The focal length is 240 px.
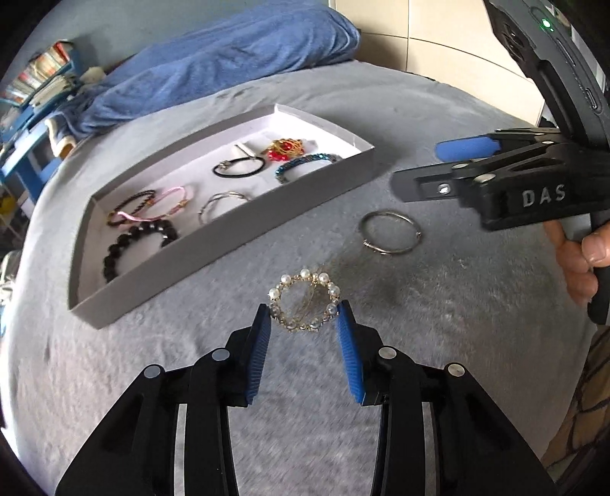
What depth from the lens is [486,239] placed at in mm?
159

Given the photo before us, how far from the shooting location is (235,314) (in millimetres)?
140

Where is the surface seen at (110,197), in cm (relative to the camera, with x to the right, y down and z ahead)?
(-25.3, -7.0, 22.2)

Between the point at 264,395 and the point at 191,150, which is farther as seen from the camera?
the point at 191,150

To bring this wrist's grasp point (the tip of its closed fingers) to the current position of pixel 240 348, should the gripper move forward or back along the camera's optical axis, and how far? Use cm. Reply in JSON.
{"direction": "back", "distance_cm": 4.7}

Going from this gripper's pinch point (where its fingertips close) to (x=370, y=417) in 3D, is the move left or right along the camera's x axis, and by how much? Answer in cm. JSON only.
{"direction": "right", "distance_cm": 3.4}

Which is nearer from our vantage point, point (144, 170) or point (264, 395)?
point (264, 395)

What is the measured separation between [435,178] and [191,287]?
0.17 m

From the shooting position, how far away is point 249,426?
97mm

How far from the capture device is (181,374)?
0.07m

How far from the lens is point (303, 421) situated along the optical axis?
3.87 inches

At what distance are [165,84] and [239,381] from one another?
38.82 inches

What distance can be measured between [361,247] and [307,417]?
0.387 feet

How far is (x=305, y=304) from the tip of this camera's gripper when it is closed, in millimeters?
12

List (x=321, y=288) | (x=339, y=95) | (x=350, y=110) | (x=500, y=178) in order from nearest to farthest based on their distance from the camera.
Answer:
(x=500, y=178) → (x=321, y=288) → (x=350, y=110) → (x=339, y=95)

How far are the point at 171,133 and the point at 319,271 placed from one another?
0.44 meters

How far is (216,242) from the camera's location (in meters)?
0.15

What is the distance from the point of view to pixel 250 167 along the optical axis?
0.787ft

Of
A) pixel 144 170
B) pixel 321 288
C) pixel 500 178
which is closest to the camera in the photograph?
pixel 500 178

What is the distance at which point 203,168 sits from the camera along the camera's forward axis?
0.827ft

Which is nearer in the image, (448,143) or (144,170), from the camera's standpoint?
(448,143)

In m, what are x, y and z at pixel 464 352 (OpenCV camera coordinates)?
(0.095, 0.060, 0.107)

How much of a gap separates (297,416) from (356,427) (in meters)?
0.03

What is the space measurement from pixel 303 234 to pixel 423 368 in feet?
0.42

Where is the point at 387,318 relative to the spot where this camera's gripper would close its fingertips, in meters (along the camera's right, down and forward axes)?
(0.049, 0.005, -0.001)

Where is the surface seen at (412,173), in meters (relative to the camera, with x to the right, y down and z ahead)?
(0.057, -0.042, 0.111)

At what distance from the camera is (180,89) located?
62.2 cm
